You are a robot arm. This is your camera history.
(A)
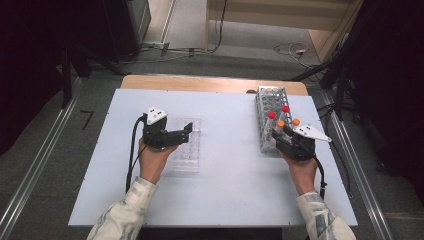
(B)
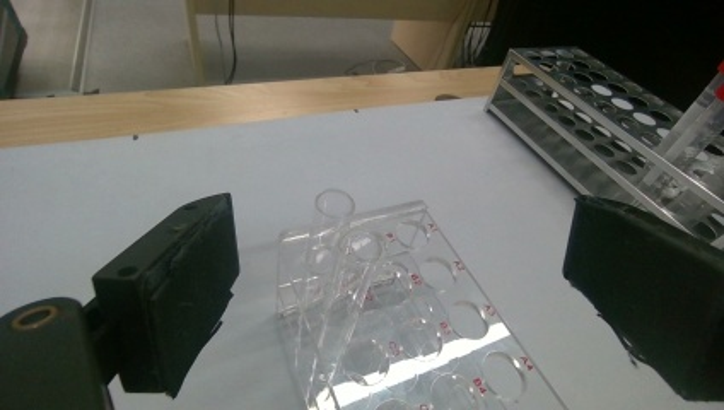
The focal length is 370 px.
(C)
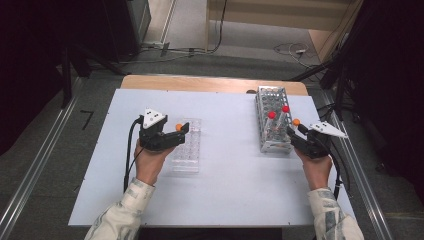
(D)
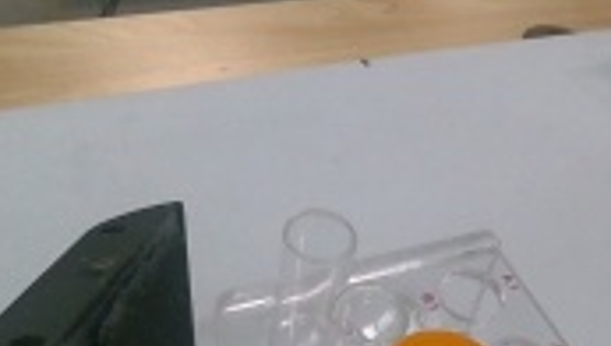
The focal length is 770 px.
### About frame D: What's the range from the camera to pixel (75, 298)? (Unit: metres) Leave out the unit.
0.076

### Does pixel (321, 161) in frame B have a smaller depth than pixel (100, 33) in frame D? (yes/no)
Yes.

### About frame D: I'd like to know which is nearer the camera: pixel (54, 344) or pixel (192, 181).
pixel (54, 344)

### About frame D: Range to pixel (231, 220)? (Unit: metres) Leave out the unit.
0.301

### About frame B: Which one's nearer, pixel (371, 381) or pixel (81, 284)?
pixel (371, 381)

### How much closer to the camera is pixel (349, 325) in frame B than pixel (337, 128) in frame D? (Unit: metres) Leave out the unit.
0.210

